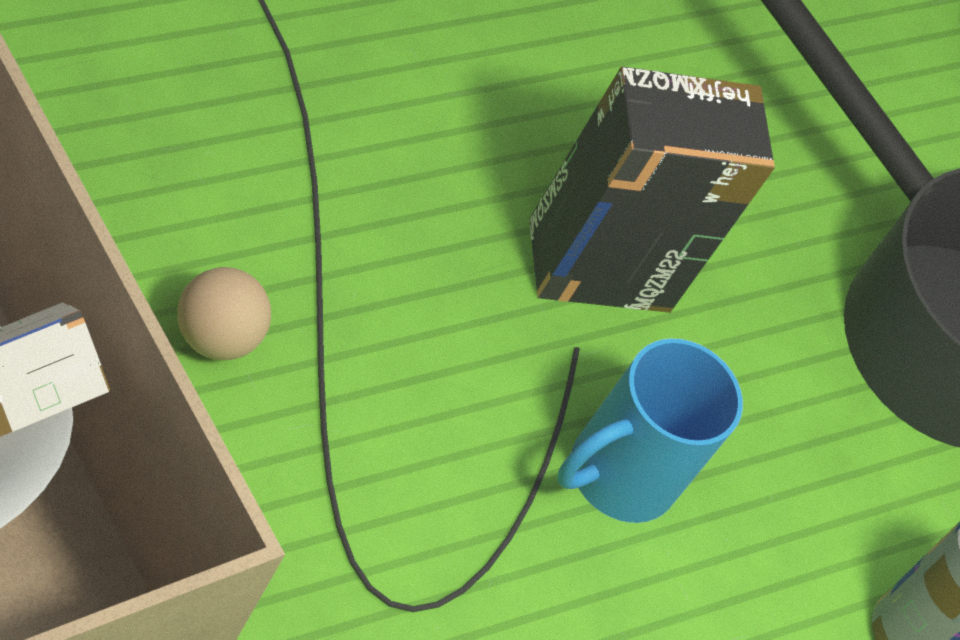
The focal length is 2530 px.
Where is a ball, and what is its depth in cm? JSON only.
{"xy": [224, 313], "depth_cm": 150.8}
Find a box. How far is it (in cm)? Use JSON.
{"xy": [650, 190], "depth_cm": 155.6}
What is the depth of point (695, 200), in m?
1.570
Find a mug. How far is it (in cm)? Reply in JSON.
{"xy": [643, 454], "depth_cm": 152.3}
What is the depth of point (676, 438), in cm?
150.2
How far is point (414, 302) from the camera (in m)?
1.621
